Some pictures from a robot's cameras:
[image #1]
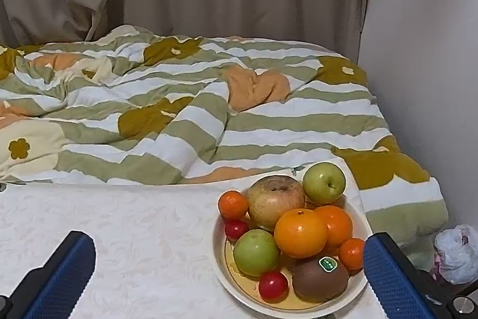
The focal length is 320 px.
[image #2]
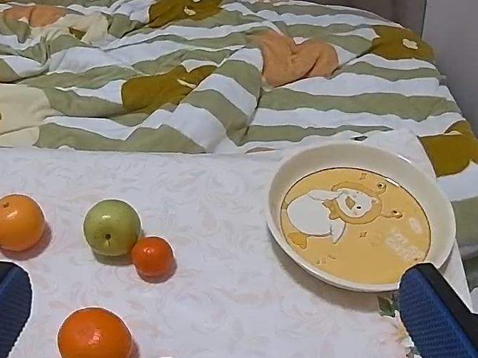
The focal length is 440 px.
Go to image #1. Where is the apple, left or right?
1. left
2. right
2
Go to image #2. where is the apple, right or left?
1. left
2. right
1
